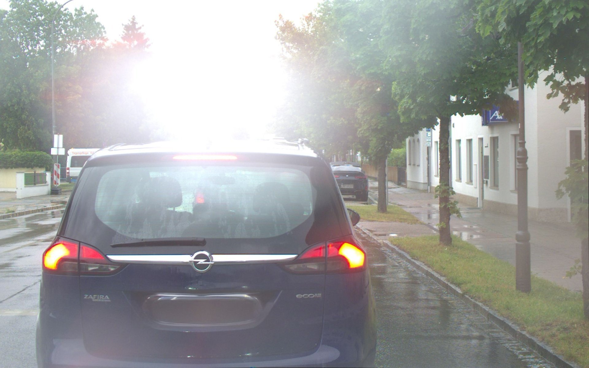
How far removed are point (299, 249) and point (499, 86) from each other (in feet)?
40.9

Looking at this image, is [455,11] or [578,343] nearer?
[578,343]

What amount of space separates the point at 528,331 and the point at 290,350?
4616mm

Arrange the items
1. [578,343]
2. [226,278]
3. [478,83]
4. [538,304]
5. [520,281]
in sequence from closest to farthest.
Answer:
[226,278]
[578,343]
[538,304]
[520,281]
[478,83]

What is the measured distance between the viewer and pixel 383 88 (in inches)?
1296

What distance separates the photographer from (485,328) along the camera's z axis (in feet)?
33.2

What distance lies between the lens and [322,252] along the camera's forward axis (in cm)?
499

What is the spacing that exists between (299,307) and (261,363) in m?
0.32

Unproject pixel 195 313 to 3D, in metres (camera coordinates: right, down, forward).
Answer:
(-0.46, 0.63, 5.01)

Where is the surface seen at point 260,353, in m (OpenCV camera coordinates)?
(-0.15, 0.83, 5.03)

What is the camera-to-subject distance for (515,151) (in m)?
30.6

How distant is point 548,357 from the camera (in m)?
8.32

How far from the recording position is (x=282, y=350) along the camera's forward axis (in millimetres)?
4987

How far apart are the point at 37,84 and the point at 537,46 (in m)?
52.6

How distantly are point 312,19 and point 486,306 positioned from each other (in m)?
46.7

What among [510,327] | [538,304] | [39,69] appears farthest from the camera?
[39,69]

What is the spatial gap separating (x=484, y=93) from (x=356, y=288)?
1233 cm

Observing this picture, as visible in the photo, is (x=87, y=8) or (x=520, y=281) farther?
(x=87, y=8)

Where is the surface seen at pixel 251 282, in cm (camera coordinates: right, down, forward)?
(-20, 49, 502)

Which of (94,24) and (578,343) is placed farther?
(94,24)

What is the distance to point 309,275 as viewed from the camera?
16.7ft

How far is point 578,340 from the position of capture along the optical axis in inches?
321

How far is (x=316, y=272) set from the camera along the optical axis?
5075 millimetres
